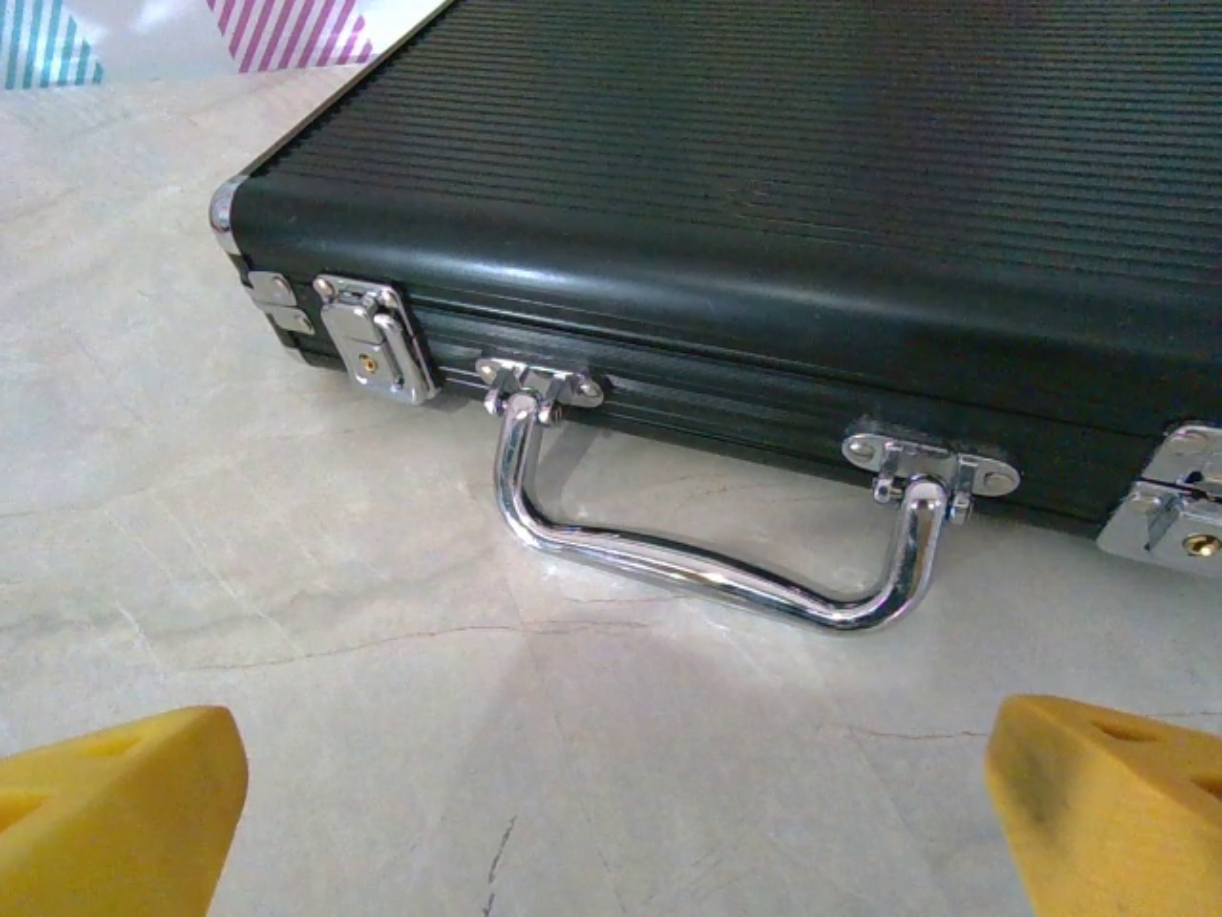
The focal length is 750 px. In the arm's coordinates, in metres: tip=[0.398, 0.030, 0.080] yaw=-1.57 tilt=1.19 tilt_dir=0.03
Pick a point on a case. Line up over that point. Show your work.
Case: pixel (802, 172)
Spot straight below the gripper: (639, 876)
Gap right in the picture ≈ 0.046 m
Gap up in the picture ≈ 0.127 m
Picture right, in the arm's axes = (cos(yaw), sin(yaw)) = (cos(-1.57), sin(-1.57)) = (0.001, -1.000)
Picture up, in the arm's axes = (-sin(yaw), cos(yaw)) = (1.000, 0.001)
Move = gap right × picture right + gap up × picture up = 0.046 × (0.001, -1.000) + 0.127 × (1.000, 0.001) = (0.127, -0.046) m
Target = tip + move = (0.398, 0.030) + (0.127, -0.046) = (0.525, -0.016) m
Distance to move = √(0.127² + (-0.046)²) = 0.135 m
Lined up already (within 0.02 m)? 0.135 ≥ 0.02, so no
